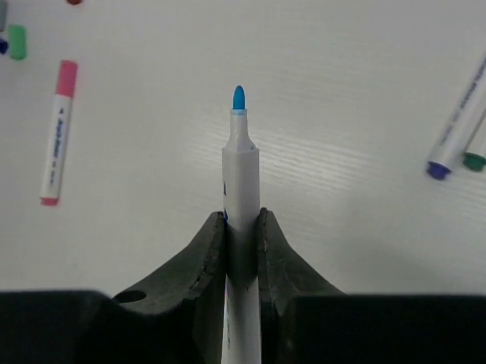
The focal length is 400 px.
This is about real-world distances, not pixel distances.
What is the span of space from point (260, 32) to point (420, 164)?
0.449 feet

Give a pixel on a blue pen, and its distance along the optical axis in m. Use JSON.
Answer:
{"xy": [241, 178], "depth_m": 0.130}

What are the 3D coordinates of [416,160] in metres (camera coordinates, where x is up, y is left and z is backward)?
(0.012, -0.100, -0.223)

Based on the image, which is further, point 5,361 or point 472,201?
point 472,201

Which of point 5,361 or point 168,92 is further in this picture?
point 168,92

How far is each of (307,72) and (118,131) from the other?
6.03 inches

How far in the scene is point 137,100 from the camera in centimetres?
30.6

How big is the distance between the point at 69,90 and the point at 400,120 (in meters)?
0.261

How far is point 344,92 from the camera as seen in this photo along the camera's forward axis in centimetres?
24.3

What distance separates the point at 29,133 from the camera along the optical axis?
351 millimetres

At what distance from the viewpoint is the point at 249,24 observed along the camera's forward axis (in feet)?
0.897

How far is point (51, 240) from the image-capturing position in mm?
330

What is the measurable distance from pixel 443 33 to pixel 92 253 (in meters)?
0.287

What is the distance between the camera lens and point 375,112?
23.5 centimetres

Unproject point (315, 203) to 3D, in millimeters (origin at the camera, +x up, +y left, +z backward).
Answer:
(-13, -45, -245)

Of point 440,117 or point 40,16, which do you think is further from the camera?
point 40,16

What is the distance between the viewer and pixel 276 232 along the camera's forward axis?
0.120 m

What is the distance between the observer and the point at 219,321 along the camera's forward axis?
10.3cm
